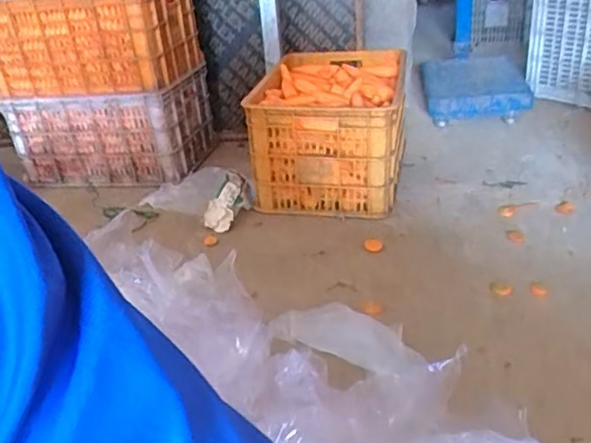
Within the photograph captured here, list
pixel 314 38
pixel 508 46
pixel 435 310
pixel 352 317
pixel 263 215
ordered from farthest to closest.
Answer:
pixel 508 46 → pixel 314 38 → pixel 263 215 → pixel 435 310 → pixel 352 317

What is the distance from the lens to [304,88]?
1717 millimetres

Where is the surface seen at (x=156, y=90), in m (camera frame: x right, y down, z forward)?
(-0.367, -0.346, 1.636)

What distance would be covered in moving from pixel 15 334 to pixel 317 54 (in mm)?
1802

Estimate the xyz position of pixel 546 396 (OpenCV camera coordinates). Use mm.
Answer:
(377, 262, 932)

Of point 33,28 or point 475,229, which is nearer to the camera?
point 475,229

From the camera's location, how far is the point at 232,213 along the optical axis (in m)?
1.482

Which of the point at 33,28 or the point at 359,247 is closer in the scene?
the point at 359,247

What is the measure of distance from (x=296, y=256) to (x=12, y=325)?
4.090ft

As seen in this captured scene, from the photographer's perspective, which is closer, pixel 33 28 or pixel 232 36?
pixel 33 28

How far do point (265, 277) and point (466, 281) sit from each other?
0.440 metres

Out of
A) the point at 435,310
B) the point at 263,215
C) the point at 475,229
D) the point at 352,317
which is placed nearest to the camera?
the point at 352,317

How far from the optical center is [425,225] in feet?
4.719

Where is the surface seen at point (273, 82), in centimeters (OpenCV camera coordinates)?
(-6.5, -41.7, 185.9)

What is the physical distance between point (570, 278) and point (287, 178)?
2.211ft

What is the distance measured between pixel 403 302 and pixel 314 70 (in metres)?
0.855

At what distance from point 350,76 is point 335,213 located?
19.17 inches

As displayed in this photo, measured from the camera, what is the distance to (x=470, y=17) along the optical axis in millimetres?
2746

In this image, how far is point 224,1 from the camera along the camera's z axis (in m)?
2.119

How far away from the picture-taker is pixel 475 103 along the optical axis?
1.936 m

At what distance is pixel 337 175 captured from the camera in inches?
58.10

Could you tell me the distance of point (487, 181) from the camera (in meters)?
1.664

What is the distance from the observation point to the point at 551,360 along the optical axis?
3.308 feet
